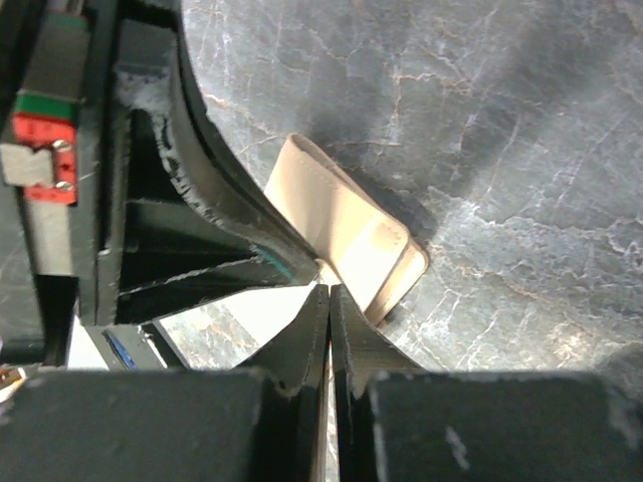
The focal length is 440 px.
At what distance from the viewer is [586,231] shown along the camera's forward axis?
0.129m

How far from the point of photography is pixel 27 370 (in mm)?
122

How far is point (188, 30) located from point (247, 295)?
0.149 metres

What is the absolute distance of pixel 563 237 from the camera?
13.4 cm

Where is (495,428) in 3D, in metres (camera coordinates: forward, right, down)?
(0.030, 0.012, 0.013)

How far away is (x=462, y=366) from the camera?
171 millimetres

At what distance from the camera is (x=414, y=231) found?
0.170 m

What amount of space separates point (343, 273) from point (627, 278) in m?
0.102

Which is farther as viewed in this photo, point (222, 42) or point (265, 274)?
point (222, 42)

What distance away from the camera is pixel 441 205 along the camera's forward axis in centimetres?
15.9

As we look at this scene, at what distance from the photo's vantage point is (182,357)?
35.0 cm

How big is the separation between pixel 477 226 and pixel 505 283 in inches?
0.88

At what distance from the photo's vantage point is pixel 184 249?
0.145 metres

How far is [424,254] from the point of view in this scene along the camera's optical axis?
16.9cm

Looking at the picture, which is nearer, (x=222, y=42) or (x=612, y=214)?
(x=612, y=214)

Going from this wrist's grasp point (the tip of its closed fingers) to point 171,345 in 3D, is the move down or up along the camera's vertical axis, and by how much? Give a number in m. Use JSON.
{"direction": "down", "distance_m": 0.068}

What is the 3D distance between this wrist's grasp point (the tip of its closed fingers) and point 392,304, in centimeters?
4.4

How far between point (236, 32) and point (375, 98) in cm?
8.6

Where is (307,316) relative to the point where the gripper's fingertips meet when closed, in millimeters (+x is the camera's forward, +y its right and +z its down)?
(-41, -7, 1)

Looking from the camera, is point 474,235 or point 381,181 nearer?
point 474,235

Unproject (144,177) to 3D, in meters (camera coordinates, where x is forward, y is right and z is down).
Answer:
(0.107, -0.043, -0.016)

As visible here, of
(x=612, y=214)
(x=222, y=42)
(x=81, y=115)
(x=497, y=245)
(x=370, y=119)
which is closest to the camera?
(x=81, y=115)

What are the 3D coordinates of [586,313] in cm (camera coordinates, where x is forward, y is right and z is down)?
(13.5, 8.5, 2.3)

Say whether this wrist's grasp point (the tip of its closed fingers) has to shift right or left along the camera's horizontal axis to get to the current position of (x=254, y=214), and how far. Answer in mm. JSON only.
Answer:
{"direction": "left", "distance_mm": 25}

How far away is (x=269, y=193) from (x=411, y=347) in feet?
0.310

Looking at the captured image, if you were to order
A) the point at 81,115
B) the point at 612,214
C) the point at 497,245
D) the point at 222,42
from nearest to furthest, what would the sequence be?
the point at 81,115, the point at 612,214, the point at 497,245, the point at 222,42

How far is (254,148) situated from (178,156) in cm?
13.5
